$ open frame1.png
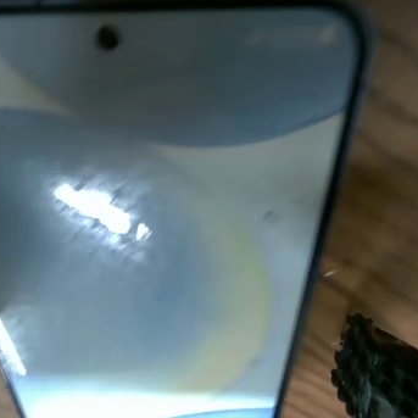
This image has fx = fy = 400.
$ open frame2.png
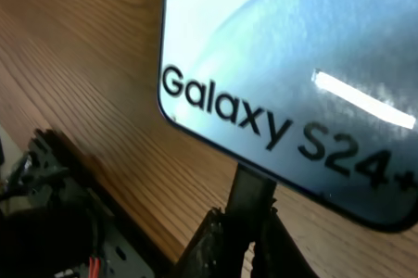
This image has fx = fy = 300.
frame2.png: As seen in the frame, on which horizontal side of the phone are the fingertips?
Left.
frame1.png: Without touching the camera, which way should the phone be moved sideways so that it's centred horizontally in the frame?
Right.
